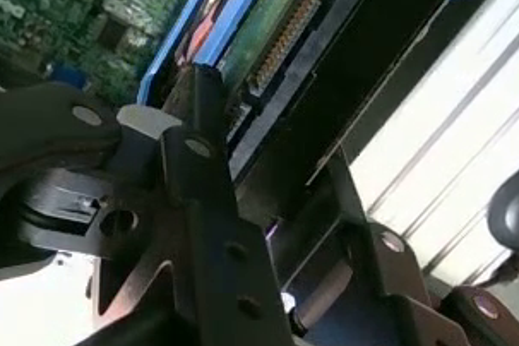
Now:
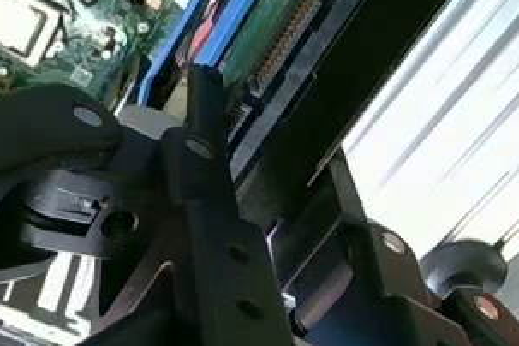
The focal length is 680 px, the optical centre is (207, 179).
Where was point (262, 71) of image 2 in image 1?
moved
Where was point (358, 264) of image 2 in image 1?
on the gripper
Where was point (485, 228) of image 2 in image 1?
out of view
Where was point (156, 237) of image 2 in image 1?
on the gripper
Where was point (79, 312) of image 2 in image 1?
hidden
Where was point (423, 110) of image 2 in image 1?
[517, 17]
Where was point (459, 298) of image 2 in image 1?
on the gripper
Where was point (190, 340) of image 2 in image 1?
on the gripper
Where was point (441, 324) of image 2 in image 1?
on the gripper
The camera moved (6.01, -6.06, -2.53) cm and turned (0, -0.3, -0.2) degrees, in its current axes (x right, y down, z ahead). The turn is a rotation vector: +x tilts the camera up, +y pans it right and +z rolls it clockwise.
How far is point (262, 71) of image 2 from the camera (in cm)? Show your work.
Match in image 1: it moved, so can't triangulate
Depth by eye: about 13.7 cm
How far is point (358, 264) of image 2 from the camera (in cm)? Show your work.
Match in image 1: it moves with the camera, so can't triangulate
Depth by eye: about 12.2 cm
